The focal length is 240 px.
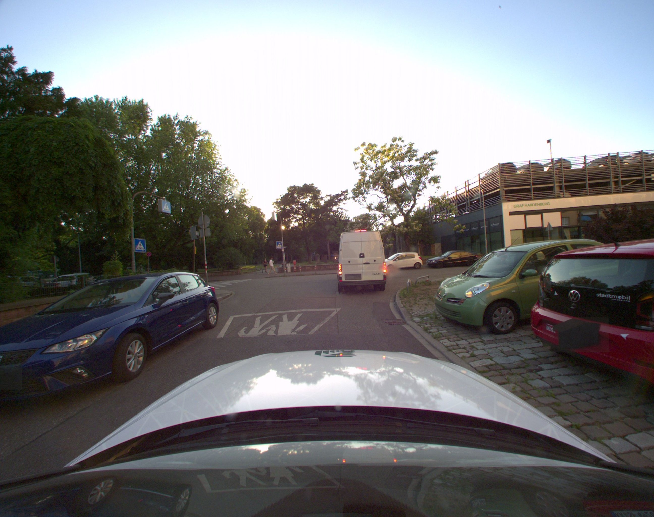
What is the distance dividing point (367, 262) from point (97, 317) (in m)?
7.98

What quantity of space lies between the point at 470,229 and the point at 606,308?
31756 millimetres

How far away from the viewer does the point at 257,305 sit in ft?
27.8

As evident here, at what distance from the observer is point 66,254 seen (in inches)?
1198

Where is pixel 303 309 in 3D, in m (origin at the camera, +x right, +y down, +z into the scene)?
(-0.84, 1.56, 7.37)

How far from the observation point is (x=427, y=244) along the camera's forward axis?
122 ft

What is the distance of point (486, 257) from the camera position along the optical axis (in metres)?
5.53

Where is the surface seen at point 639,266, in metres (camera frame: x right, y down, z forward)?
(2.83, 0.09, 2.25)

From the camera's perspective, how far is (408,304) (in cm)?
718

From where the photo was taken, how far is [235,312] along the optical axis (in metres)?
7.61

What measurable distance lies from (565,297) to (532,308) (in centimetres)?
55

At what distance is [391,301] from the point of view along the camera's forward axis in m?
8.28

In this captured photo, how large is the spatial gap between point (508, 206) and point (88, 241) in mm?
47522

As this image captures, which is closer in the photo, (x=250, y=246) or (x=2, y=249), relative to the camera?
(x=2, y=249)

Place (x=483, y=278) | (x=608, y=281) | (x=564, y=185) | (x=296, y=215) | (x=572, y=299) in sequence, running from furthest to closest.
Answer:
(x=296, y=215) → (x=564, y=185) → (x=483, y=278) → (x=572, y=299) → (x=608, y=281)

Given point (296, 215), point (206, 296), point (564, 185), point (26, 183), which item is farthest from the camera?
point (296, 215)

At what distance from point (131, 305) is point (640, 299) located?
239 inches

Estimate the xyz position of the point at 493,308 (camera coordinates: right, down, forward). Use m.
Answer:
(2.90, 0.90, 4.39)

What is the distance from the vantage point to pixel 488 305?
14.5 ft

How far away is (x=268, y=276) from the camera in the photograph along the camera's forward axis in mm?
23486

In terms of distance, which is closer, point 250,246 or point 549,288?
point 549,288

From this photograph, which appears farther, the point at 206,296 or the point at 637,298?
the point at 206,296

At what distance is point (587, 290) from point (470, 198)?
38.7m
